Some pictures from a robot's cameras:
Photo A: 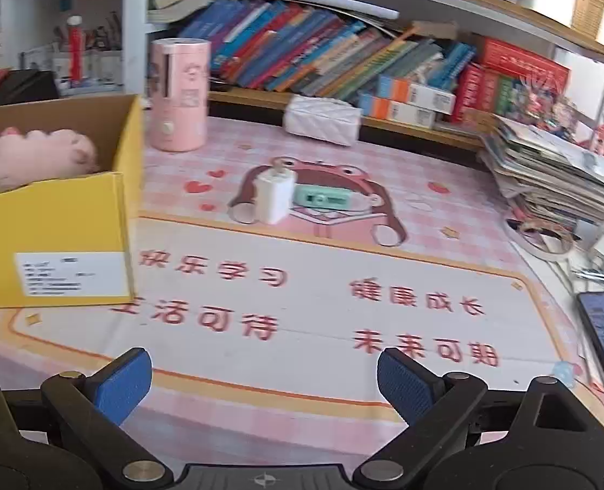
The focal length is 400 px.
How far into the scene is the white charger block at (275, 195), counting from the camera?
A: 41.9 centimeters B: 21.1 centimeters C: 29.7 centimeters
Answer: A: 41.9 centimeters
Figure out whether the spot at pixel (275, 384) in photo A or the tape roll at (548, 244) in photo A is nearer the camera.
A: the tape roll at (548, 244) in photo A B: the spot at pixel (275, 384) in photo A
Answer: B: the spot at pixel (275, 384) in photo A
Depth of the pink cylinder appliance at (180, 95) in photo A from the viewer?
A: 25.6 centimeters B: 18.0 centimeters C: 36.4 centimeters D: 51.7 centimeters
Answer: D: 51.7 centimeters
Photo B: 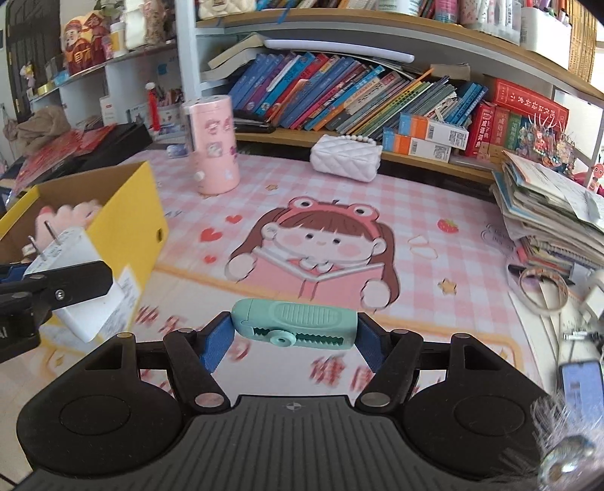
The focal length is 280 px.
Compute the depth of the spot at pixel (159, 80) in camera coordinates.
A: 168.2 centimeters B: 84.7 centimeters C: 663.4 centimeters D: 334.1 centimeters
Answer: B: 84.7 centimeters
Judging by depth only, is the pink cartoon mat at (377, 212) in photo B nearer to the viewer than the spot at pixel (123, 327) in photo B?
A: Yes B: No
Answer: B: No
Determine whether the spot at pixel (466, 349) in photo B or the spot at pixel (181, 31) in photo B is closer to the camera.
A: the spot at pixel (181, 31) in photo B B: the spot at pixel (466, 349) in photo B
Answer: B: the spot at pixel (466, 349) in photo B
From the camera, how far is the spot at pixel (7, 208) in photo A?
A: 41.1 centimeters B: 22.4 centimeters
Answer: B: 22.4 centimeters
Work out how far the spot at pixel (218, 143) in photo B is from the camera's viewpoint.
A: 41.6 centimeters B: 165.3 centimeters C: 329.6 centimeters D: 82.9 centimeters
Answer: A: 41.6 centimeters
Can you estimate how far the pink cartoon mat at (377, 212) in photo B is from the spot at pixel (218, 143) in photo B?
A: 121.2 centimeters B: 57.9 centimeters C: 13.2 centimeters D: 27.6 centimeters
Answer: D: 27.6 centimeters
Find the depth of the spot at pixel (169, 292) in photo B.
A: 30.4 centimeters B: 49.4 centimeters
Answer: A: 30.4 centimeters
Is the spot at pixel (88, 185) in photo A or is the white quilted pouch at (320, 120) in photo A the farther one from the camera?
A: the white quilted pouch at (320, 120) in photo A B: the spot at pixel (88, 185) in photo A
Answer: A: the white quilted pouch at (320, 120) in photo A
